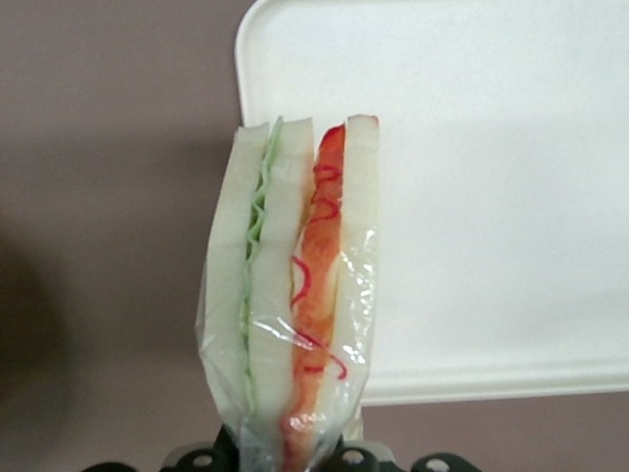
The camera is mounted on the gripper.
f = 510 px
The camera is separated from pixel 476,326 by 34.7 cm.
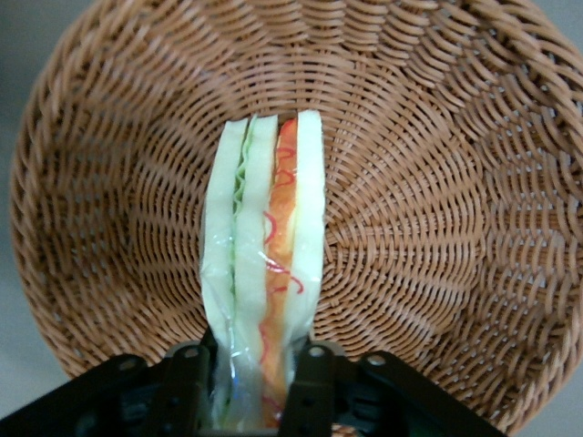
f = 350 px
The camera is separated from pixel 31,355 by 26.3 cm.
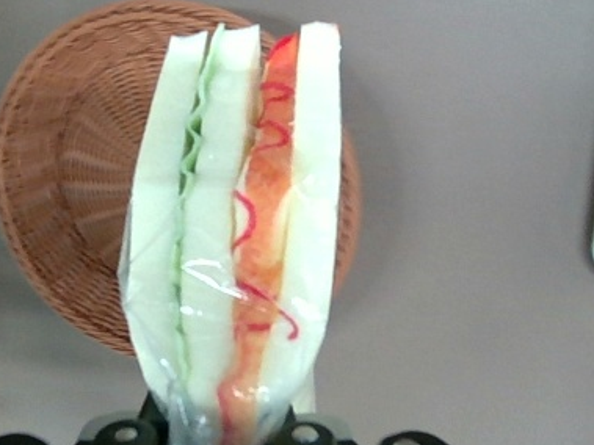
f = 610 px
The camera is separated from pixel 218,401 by 12.8 cm.
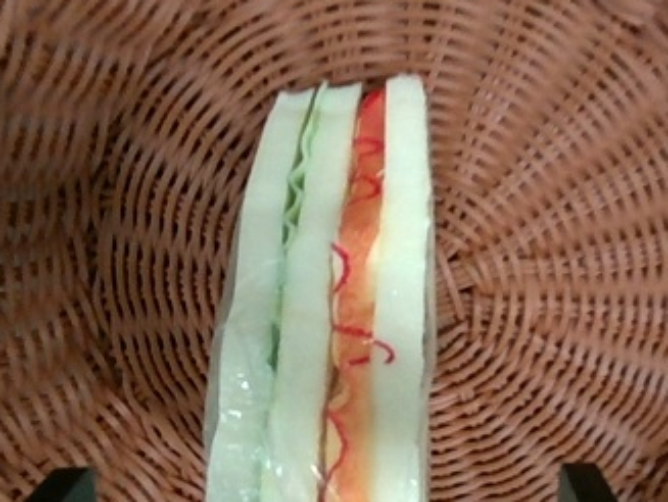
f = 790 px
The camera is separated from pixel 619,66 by 24.1 cm.
